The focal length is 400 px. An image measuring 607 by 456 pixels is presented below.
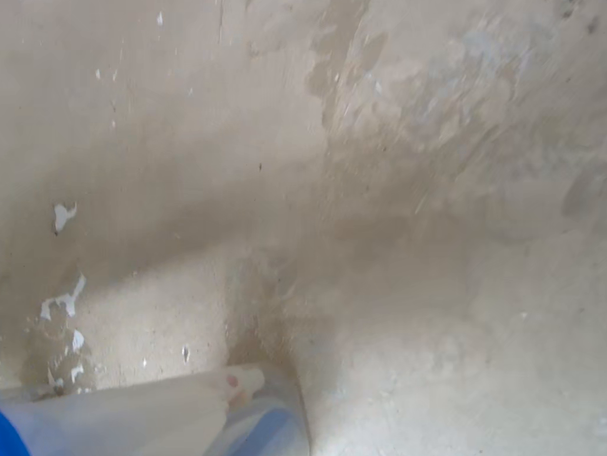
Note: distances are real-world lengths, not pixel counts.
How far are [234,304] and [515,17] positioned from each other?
195 mm

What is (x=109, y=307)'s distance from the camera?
0.938 feet

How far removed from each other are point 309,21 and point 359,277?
14.3 cm

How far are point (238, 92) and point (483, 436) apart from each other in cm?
22.3

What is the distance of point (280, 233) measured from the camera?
0.23m

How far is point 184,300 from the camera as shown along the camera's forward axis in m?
0.25

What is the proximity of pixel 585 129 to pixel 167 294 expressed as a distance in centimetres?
24.1

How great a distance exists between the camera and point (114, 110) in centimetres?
31.4

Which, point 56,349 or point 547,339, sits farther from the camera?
point 56,349

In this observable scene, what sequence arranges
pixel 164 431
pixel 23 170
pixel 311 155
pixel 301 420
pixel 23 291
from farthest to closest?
pixel 23 170
pixel 23 291
pixel 311 155
pixel 301 420
pixel 164 431

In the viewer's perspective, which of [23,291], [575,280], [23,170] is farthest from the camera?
[23,170]

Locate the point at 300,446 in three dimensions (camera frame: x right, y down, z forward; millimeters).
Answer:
(-2, 103, 190)

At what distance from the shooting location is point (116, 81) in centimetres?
31.8

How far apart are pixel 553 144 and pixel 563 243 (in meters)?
0.04

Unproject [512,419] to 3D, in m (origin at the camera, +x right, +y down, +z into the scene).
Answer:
(0.089, 0.076, 0.164)

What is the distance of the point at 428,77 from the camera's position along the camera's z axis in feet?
0.67

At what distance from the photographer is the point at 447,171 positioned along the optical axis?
0.19 meters

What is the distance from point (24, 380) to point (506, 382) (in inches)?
14.38

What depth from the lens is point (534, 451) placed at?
0.16 meters

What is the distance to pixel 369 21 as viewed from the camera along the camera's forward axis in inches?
8.87

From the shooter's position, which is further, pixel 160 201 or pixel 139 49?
pixel 139 49

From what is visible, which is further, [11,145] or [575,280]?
[11,145]

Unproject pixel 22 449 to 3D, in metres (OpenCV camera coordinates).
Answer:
(-0.068, 0.050, 0.089)
